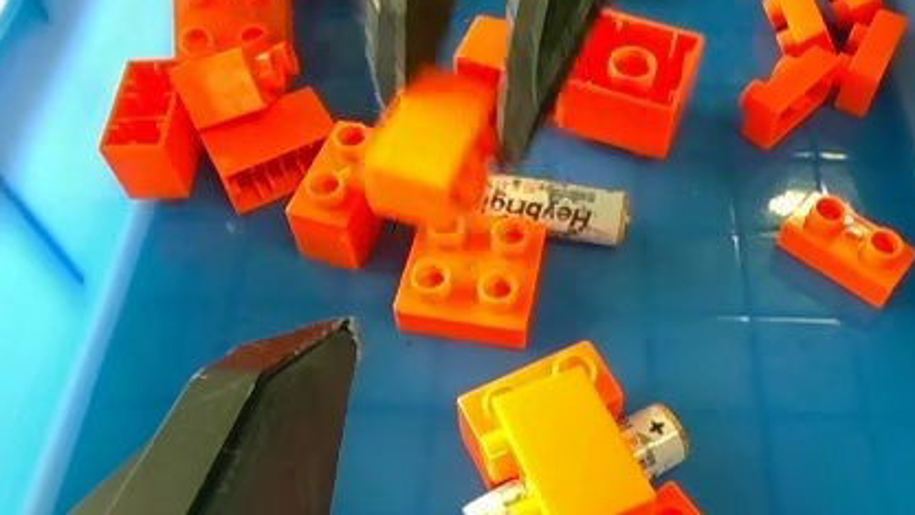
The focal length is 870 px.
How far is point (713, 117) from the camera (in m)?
0.246
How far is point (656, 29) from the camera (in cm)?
23.2
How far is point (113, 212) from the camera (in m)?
0.205
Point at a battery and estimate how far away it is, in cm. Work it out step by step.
Pixel: (559, 212)
Edges: (551, 236), (559, 184)
Size in the image = √((559 − 551)² + (236 − 184)²) = 53 px
True size ≈ 1.3 cm
Distance = focal length × true size ÷ size in the image = 870 × 1.3 ÷ 53 = 21.3 cm
